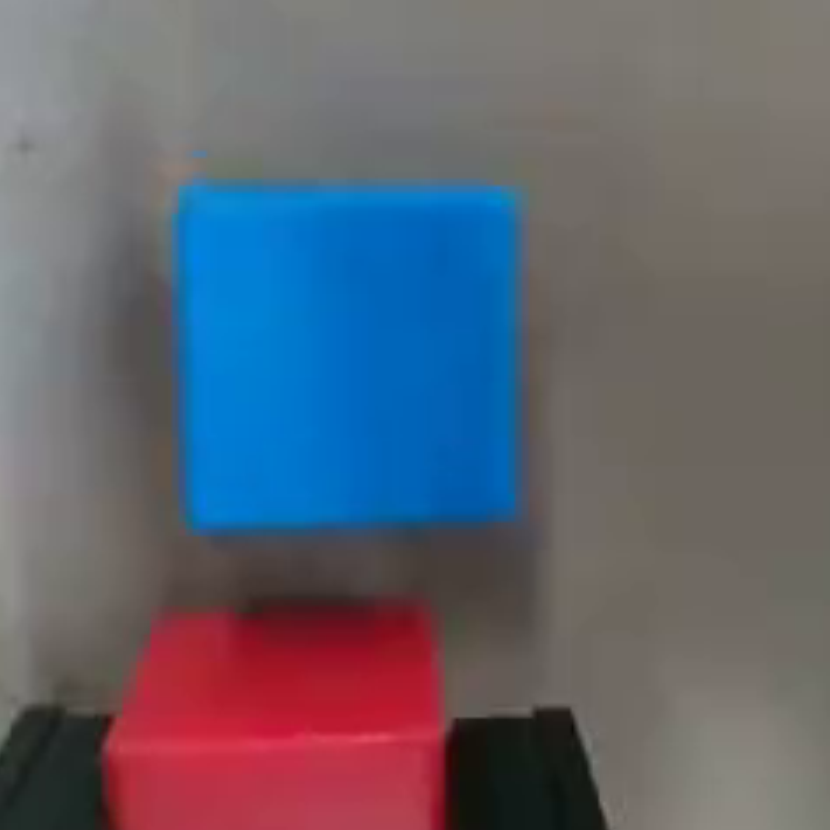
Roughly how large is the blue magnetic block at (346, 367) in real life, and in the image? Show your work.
True span ≈ 3.5 cm
Endpoints: (346, 187), (346, 527)
Span in pixels = 527 − 187 = 340 px
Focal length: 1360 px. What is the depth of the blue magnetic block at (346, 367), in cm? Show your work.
Distance from the camera = focal length × true span ÷ span in pixels = 1360 × 3.5 ÷ 340 = 14.0 cm
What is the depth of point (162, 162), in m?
0.167
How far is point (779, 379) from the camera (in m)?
0.179
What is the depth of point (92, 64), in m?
0.165
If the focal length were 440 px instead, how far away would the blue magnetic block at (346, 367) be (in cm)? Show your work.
Distance from the camera = focal length × true span ÷ span in pixels = 440 × 3.5 ÷ 340 = 4.5 cm
